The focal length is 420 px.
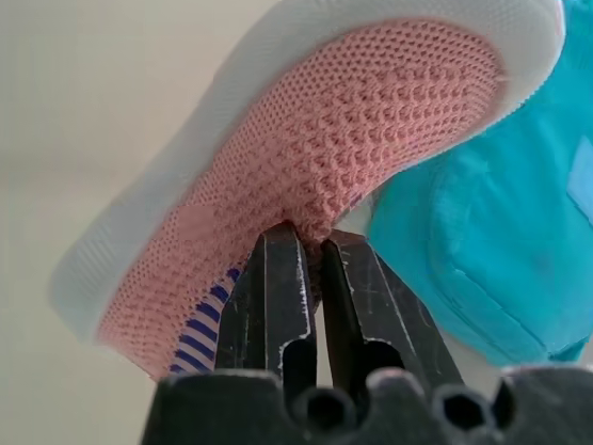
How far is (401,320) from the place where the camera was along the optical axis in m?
0.067

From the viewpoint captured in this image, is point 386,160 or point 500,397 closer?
point 500,397

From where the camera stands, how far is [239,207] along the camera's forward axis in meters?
0.102

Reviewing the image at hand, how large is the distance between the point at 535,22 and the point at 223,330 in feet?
0.291

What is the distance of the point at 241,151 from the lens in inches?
3.86

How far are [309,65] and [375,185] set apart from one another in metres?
0.031

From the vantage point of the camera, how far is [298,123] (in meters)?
0.092

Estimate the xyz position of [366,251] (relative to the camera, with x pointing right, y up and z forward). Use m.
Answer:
(0.014, -0.006, 0.087)

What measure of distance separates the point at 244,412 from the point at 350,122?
0.062 metres

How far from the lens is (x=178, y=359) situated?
119 millimetres

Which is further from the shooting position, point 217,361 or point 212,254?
point 212,254

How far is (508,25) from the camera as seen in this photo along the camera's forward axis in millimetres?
89

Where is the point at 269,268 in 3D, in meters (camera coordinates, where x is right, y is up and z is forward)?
(-0.005, -0.008, 0.074)

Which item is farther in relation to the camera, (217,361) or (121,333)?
(121,333)

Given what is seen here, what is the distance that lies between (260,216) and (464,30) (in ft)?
0.193

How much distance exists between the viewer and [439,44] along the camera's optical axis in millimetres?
88

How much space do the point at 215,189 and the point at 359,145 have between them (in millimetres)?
36

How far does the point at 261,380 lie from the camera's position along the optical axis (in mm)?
59

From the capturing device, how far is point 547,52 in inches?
3.80

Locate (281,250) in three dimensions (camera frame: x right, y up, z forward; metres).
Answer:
(-0.003, -0.005, 0.081)

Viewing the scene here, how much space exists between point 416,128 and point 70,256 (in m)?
0.093
